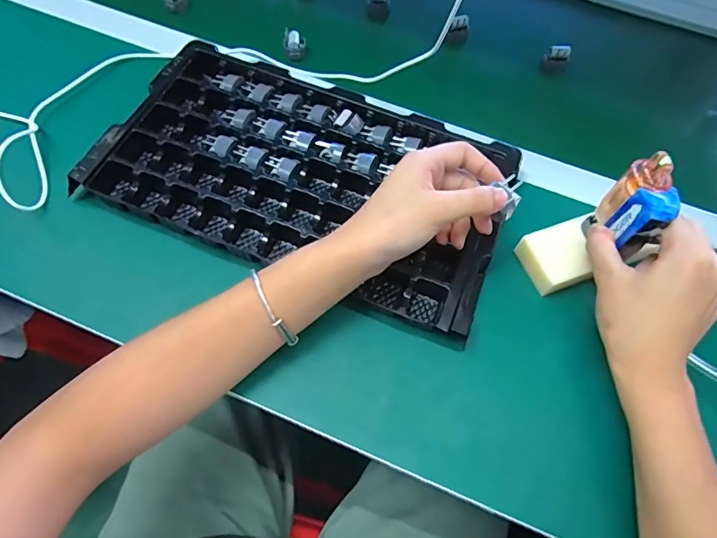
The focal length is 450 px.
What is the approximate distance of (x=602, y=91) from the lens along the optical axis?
0.604 meters

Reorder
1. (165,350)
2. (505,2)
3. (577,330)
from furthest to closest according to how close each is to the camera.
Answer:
(505,2)
(577,330)
(165,350)

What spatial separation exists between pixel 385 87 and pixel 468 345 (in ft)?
1.219

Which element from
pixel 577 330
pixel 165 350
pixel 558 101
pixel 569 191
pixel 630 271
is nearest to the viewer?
pixel 165 350

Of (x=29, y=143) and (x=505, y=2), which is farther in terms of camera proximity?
(x=505, y=2)

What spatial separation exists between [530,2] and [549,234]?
33.2 centimetres

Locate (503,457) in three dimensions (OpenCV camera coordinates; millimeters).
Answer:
(111, 144, 345)

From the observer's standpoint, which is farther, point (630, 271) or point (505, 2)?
point (505, 2)

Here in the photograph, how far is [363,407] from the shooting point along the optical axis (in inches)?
13.83

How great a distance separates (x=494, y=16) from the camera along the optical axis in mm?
558

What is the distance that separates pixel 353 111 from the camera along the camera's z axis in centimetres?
44.2

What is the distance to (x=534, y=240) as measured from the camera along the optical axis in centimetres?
39.3

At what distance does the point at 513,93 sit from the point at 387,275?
367 mm

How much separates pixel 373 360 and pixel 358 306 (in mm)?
46

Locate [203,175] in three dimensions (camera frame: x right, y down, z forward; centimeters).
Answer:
(-14.8, -8.9, 43.1)

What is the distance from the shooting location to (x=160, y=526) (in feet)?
1.424

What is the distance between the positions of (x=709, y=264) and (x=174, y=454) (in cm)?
50.6

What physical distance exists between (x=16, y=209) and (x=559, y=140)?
0.641 m

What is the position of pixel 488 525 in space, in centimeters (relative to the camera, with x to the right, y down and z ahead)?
(13.1, 25.8, 45.6)

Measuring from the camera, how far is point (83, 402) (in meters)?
0.286

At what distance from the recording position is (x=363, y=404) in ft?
1.156

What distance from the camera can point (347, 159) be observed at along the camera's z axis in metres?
0.429

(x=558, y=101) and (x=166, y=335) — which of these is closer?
(x=166, y=335)
